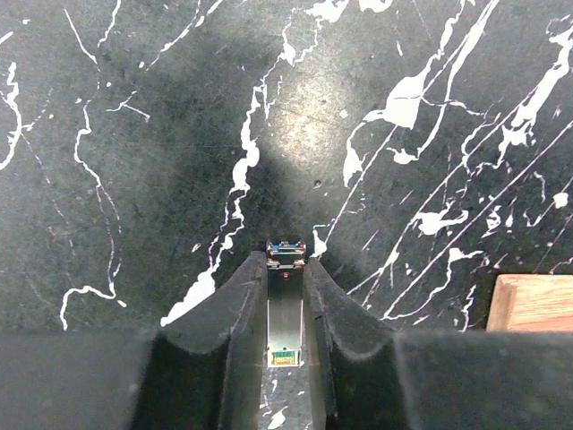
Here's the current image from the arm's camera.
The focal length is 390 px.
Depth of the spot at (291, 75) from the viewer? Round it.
13 cm.
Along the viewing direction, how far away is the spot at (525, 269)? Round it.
16 cm.
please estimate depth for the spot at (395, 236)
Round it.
15 cm.
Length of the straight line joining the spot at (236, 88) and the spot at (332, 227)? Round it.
6 cm.
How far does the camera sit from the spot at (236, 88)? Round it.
13 cm.
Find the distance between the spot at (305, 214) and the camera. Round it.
15 cm.
